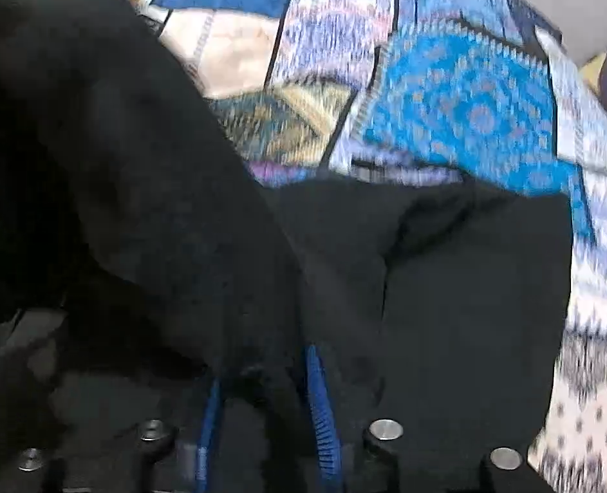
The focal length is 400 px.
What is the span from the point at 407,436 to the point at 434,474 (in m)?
0.012

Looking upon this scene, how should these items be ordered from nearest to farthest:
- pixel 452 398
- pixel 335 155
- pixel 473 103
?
pixel 452 398, pixel 335 155, pixel 473 103

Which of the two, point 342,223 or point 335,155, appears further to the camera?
point 335,155

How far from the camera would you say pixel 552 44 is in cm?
45.6

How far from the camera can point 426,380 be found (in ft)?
0.660

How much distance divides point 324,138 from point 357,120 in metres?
0.039

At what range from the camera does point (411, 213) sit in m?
0.234

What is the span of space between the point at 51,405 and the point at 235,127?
11.55 inches

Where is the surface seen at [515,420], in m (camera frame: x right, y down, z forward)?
(0.120, 0.094, 0.183)

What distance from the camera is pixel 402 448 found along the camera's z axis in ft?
0.236

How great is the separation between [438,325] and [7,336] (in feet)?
1.017

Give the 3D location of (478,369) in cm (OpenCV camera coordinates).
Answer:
(10.0, 6.7, 20.2)

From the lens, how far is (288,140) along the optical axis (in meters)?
0.334

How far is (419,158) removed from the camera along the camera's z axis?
0.321 m

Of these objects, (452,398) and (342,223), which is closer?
(452,398)

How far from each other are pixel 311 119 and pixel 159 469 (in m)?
0.319

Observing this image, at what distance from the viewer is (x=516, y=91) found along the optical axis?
393 mm

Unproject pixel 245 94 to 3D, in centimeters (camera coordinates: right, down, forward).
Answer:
(-5.8, -15.9, 39.4)

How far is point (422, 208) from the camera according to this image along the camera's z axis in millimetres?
236

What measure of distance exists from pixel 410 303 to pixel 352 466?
0.167m

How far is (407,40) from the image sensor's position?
0.414 metres

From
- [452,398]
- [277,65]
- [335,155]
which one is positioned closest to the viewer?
[452,398]

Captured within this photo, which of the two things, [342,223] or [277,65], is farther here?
[277,65]
